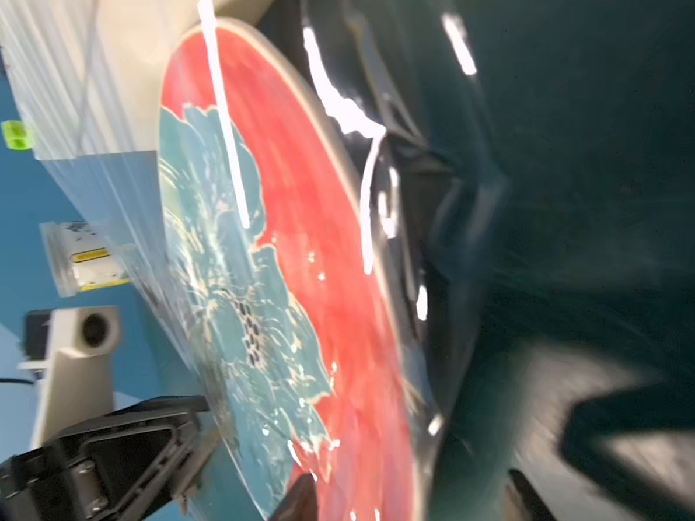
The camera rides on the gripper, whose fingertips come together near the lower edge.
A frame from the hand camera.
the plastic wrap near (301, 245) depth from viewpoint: 13 cm.
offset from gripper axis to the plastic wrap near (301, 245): 3 cm left, 4 cm up.
